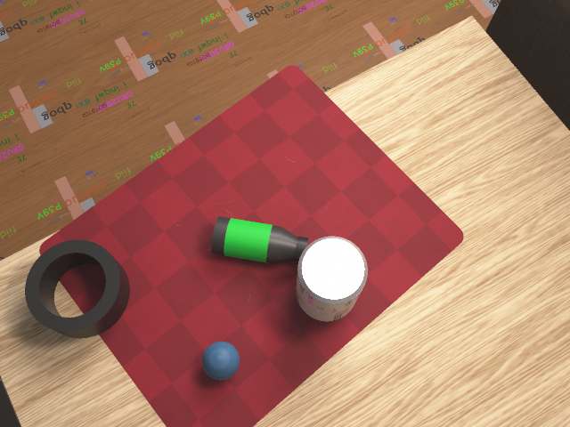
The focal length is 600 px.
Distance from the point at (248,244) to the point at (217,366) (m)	0.144
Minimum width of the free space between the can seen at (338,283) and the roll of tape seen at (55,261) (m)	0.202
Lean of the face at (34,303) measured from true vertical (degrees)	90
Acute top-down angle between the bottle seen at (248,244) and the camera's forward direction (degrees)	80
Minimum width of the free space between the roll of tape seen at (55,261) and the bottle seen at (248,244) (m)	0.108
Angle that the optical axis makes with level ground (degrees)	70
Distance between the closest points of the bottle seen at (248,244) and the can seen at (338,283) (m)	0.004
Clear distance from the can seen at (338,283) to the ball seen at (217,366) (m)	0.091
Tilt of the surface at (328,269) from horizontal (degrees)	0
